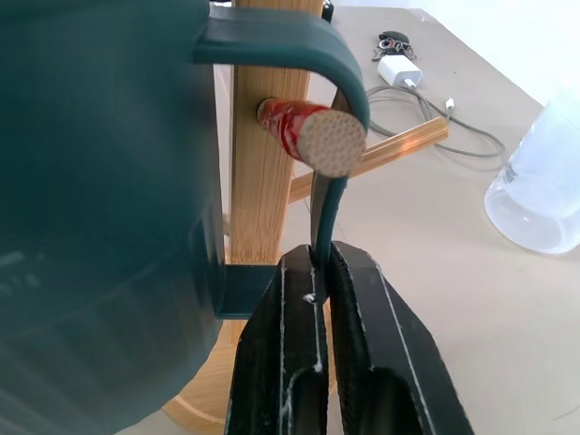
depth to the spot at pixel (296,96) (inches) = 4
depth to the spot at pixel (393,30) (inches) = 24
depth to the spot at pixel (169,386) (inches) = 4
depth to the spot at pixel (293,310) (inches) = 3
depth to the spot at pixel (284,212) (inches) = 5
depth to the spot at pixel (34,415) (inches) = 3
